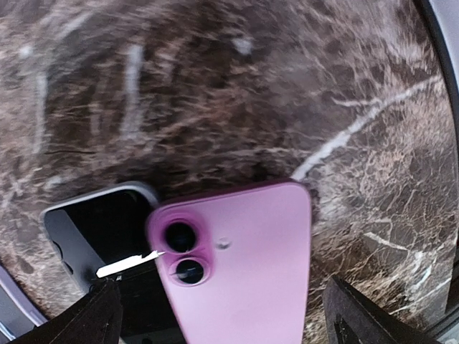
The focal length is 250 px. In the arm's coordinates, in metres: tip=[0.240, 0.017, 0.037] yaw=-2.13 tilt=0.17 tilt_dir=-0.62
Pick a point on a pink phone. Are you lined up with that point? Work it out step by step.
Pink phone: pixel (233, 266)
Spot straight below the gripper: (223, 279)
Error right in the image ≈ 0.004 m
Error up in the image ≈ 0.006 m
Image right, in the arm's axes = (cos(yaw), sin(yaw)) = (cos(-2.13), sin(-2.13)) = (-0.531, -0.848)
Image up, in the arm's axes = (-sin(yaw), cos(yaw)) = (0.848, -0.531)
Move = error right × image right + error up × image up = 0.004 × (-0.531, -0.848) + 0.006 × (0.848, -0.531) = (0.003, -0.007) m
New position = tip + move = (0.240, 0.017) + (0.003, -0.007) = (0.243, 0.010) m
Length of the move = √(0.003² + (-0.007)²) = 0.008 m
Lined up (within 0.02 m)? 0.008 < 0.02, so yes
